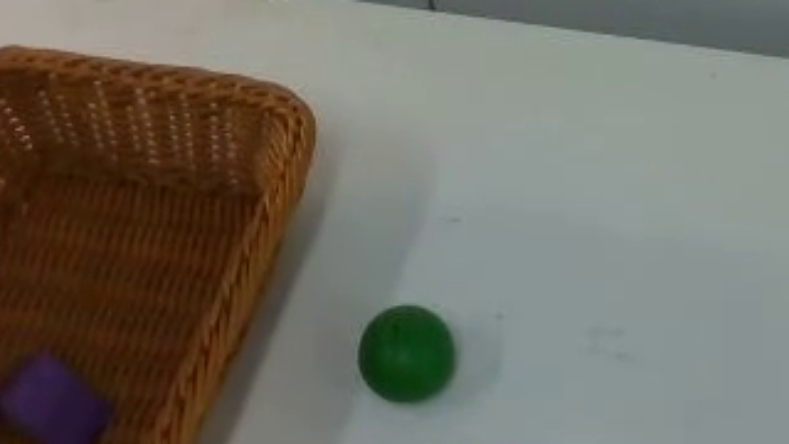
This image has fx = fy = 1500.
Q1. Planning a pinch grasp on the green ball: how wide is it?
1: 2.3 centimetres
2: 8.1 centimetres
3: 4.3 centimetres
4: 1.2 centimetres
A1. 3: 4.3 centimetres

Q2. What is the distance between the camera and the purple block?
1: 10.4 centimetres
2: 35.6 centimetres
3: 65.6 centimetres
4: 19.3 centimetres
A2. 3: 65.6 centimetres

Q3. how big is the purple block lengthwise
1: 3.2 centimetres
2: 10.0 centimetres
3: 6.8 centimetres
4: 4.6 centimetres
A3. 4: 4.6 centimetres

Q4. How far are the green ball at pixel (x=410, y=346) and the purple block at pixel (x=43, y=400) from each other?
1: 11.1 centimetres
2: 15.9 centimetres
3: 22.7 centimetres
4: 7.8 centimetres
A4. 2: 15.9 centimetres

